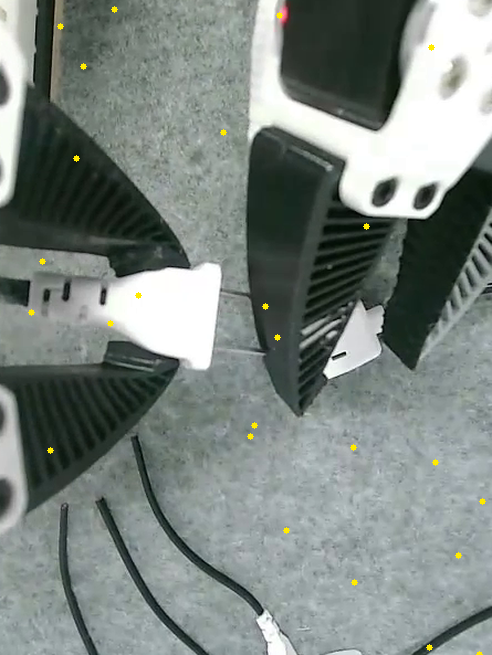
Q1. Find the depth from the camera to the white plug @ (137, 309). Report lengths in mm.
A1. 113

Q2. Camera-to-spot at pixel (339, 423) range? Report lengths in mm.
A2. 252

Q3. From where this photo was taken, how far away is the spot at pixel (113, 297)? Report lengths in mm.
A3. 113

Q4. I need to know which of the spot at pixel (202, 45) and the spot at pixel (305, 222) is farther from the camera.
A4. spot at pixel (202, 45)

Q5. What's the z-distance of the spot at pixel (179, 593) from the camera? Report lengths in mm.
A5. 291

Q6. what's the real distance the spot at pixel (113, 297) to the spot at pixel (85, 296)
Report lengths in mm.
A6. 7

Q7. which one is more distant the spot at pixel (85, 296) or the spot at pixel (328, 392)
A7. spot at pixel (328, 392)

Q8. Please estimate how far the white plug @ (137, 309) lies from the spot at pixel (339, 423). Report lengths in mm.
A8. 166

